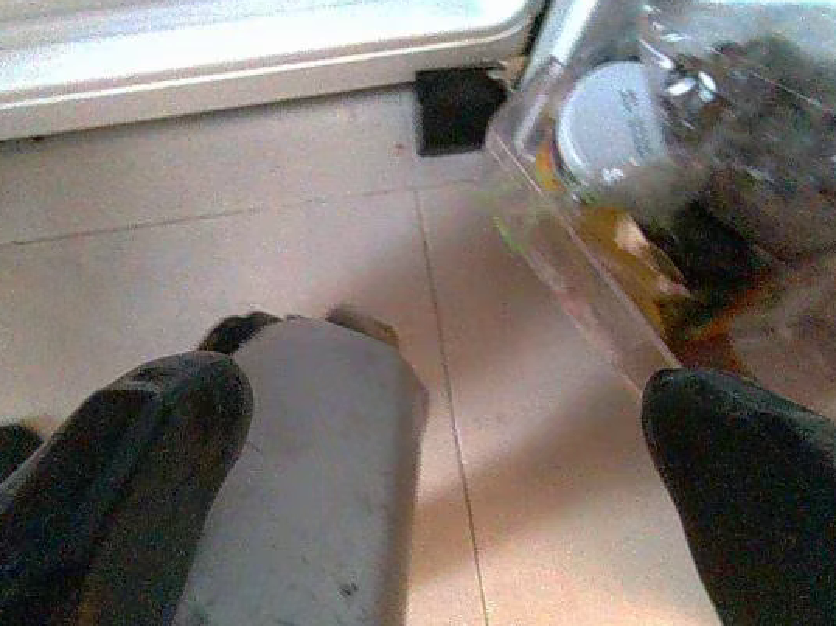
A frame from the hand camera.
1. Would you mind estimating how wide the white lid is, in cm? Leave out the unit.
4.8
